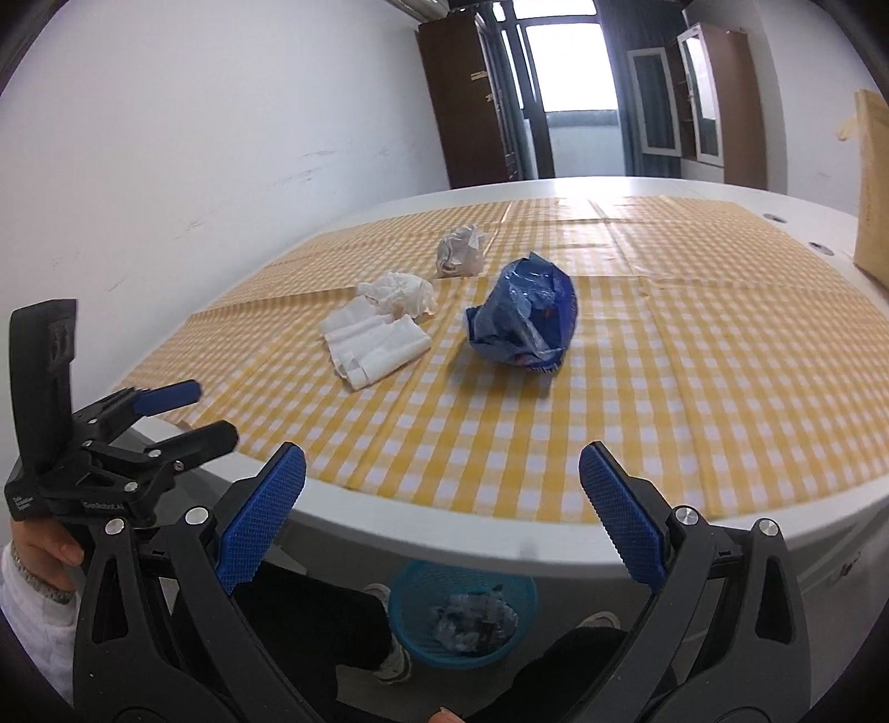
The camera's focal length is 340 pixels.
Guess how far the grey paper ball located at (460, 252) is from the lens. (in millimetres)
The depth is 387mm.

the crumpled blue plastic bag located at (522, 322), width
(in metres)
I'd estimate 0.061m.

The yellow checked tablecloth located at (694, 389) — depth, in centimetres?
Approximately 17.8cm.

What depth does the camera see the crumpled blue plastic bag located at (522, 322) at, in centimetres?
Roughly 20.3cm from the viewpoint.

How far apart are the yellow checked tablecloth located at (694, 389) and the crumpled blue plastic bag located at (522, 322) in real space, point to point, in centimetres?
approx 12.7cm

